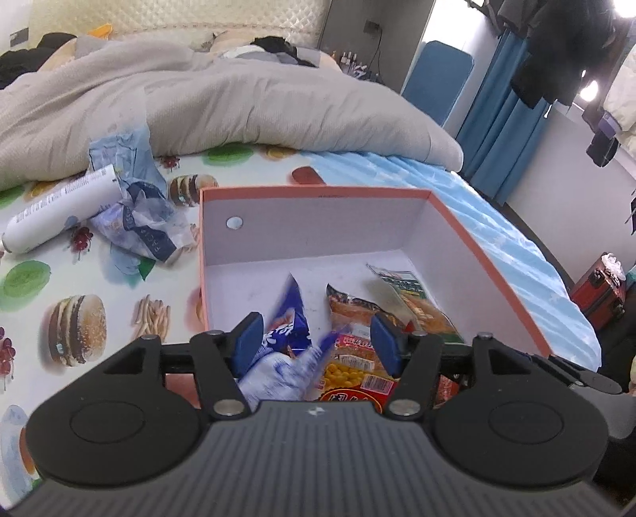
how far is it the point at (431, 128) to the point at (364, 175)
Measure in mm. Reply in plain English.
It's about 289 millimeters.
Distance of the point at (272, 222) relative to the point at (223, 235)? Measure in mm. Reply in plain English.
Estimated: 60 millimeters.
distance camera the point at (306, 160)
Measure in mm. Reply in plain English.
It's roughly 601 millimeters from the lens.
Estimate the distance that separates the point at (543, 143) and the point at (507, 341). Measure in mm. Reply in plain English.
Straight line: 2057 millimeters.
